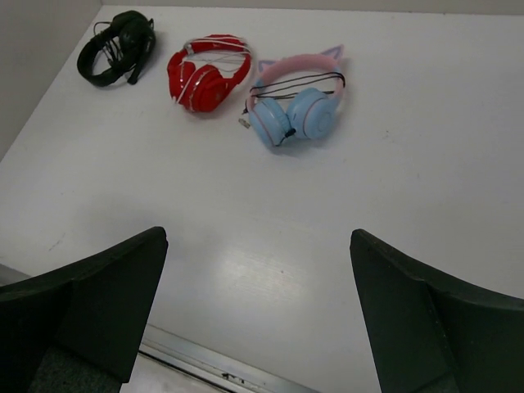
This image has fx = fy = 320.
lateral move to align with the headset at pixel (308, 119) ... 2.6 in right
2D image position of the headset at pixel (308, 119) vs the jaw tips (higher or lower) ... higher
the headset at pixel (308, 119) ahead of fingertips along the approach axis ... 13.3 in
